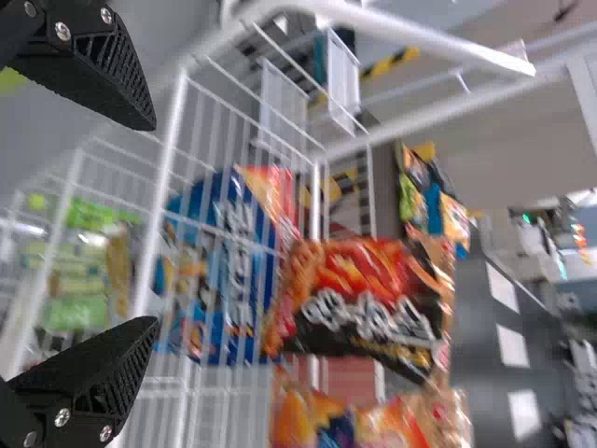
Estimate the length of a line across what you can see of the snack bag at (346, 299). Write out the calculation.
True size ≈ 18.5 cm
Edges: (281, 287), (447, 318)
Size in pixels = sqrt((447 - 281)^2 + (318 - 287)^2) = 169 px
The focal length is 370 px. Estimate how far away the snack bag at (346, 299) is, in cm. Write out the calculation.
Depth = focal length * true size / size in pixels = 370 * 18.5 / 169 = 40.5 cm
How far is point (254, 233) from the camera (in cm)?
49.0
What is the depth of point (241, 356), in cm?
46.0
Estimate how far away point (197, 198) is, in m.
0.52
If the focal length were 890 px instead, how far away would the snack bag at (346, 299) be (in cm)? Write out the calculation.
Depth = focal length * true size / size in pixels = 890 * 18.5 / 169 = 97.4 cm
